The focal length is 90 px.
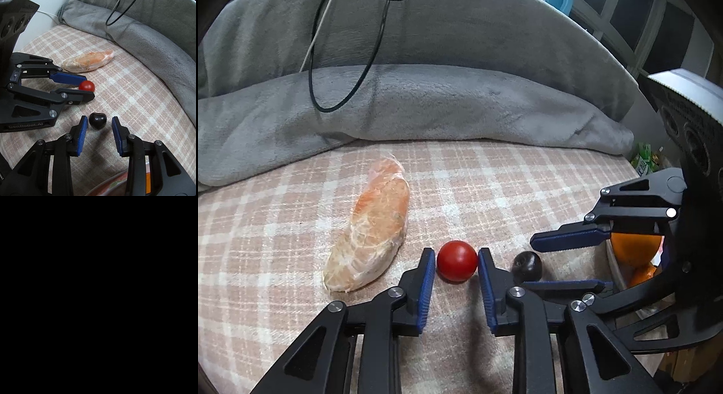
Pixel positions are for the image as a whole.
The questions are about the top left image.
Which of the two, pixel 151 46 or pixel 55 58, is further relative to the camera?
pixel 55 58

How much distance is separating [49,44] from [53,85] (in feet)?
0.470

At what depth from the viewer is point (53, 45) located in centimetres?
19.6

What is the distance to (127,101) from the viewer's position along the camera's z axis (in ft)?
0.477

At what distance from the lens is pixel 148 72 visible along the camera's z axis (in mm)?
169

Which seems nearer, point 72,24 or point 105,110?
point 105,110

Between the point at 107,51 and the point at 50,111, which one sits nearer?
the point at 50,111

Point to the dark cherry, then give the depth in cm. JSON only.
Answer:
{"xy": [97, 123], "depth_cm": 11.7}

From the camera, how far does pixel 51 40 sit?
0.206m

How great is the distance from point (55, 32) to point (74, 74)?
22.6cm

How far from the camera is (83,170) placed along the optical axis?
0.104 meters

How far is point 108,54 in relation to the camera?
0.519 feet

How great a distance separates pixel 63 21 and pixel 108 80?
0.945 ft

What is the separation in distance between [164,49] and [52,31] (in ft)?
1.077

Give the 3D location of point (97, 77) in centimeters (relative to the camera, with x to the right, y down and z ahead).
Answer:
(-0.2, -3.5, 16.1)

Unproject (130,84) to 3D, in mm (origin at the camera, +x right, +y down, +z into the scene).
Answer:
(57, -24, 157)

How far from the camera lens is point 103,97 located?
147 mm

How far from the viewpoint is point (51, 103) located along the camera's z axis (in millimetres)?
84
